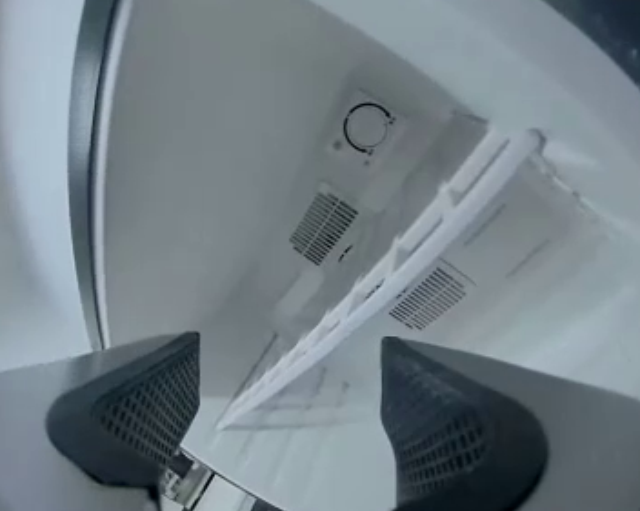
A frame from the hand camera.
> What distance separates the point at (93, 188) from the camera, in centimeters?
about 8.0 centimeters
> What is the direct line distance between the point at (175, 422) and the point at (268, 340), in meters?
about 0.308 meters
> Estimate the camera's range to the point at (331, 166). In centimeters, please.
about 25.4 centimeters
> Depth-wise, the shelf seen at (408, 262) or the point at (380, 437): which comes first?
the shelf seen at (408, 262)
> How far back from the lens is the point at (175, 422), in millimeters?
about 84 millimeters
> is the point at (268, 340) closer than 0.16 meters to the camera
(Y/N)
N
